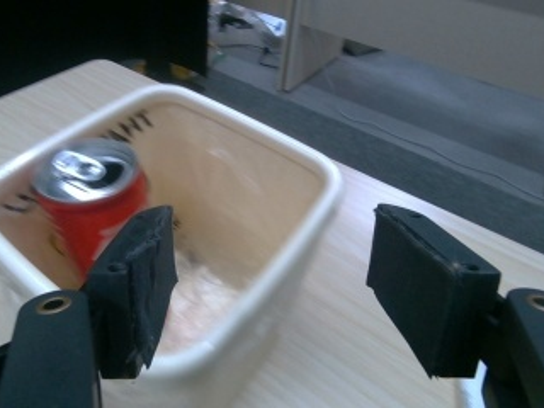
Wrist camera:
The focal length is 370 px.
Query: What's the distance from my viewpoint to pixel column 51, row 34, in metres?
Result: 1.096 metres
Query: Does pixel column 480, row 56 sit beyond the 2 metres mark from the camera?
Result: No
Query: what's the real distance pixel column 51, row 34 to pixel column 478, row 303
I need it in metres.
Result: 1.372 metres
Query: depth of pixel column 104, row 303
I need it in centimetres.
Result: 6.6 centimetres
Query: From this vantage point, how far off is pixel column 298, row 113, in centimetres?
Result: 170.4 centimetres
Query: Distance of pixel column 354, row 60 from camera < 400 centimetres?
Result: Yes
